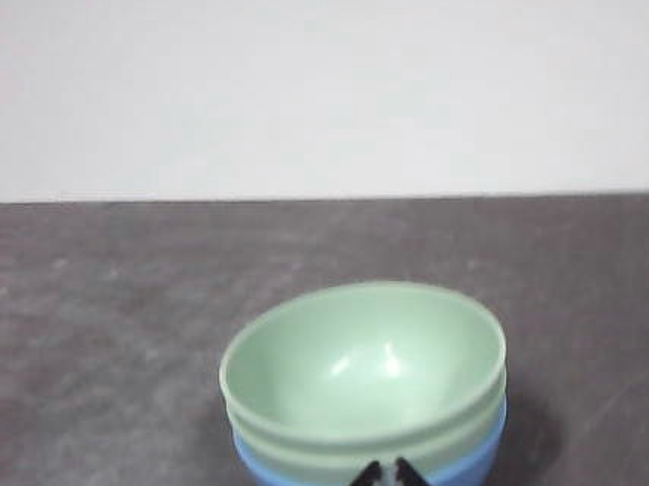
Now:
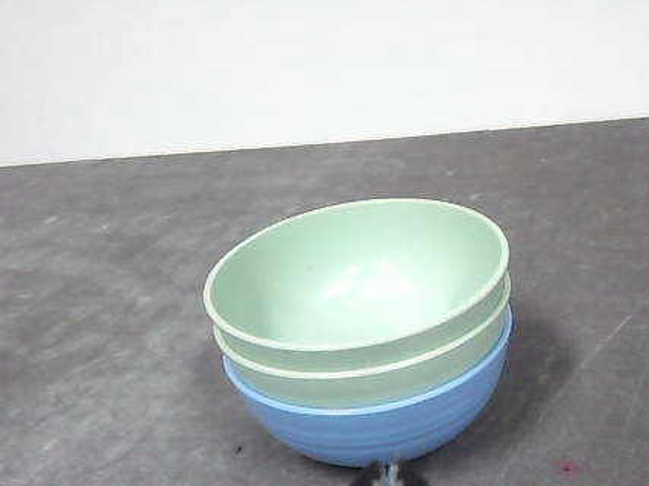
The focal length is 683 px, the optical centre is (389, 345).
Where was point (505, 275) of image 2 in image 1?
[502, 372]
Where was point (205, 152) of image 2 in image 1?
[214, 201]
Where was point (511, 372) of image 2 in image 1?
[504, 449]
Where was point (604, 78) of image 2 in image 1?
[599, 153]
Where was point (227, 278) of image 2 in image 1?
[239, 361]
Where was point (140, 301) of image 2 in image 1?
[148, 355]
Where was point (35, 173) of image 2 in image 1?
[46, 213]
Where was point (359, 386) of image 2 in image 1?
hidden
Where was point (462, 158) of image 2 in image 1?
[462, 223]
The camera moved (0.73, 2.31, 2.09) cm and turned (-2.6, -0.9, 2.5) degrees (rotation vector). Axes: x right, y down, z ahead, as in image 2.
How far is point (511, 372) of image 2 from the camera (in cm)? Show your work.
Match in image 1: (504, 449)
Lens distortion: small
With the camera's turn undone = (504, 449) rotated by (2.6, 0.9, -2.5) degrees = (518, 412)
Shift in y = 412 - 372 = 40 px
Pixels from centre = 412 - 345 = 67 px
Depth = (focal length · move down - pixels from centre · move ahead) / shift = (683 · 2.31 - 67 · 2.09) / 40 = (1577.73 - 140.03) / 40 = 1437.7 / 40 = 35.9 cm
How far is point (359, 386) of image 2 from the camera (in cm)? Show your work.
Match in image 1: hidden, so can't triangulate
Depth ≈ 26.1 cm
